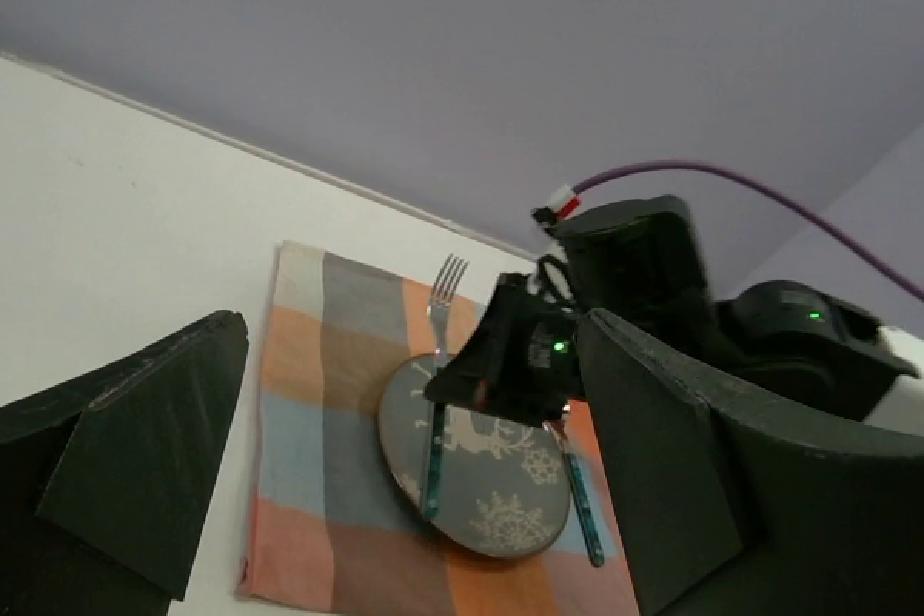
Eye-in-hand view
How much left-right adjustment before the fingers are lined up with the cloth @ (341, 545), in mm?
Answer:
Something like 64mm to the left.
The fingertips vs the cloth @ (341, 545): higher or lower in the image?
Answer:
The fingertips are higher in the image.
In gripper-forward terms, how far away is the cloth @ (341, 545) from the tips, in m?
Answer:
0.030m or so.
